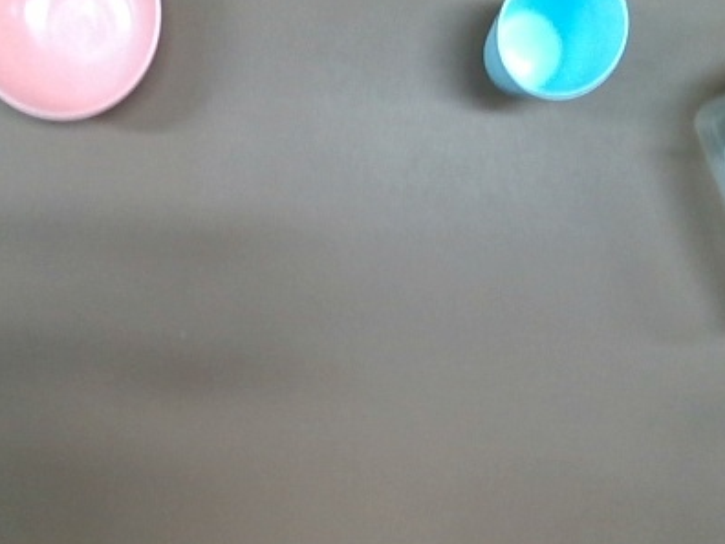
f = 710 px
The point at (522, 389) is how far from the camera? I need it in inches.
21.9 in
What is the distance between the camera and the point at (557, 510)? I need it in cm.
57.1 cm
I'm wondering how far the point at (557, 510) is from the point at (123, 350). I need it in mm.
368 mm
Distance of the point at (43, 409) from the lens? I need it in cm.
53.5 cm
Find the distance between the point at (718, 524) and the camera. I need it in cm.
58.1 cm
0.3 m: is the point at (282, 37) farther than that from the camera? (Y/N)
Y
